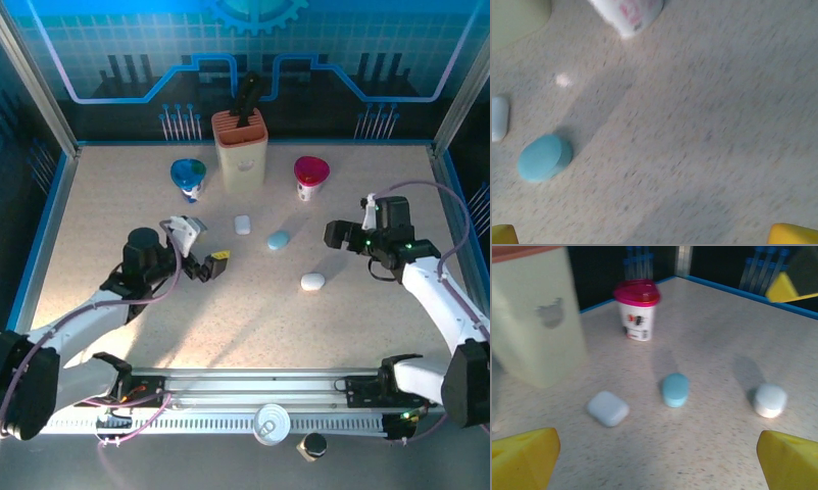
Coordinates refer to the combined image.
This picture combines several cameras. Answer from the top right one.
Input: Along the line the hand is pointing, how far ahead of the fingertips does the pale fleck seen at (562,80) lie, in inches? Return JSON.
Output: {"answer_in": 9.5}
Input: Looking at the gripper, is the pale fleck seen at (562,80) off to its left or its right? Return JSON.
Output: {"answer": "left"}
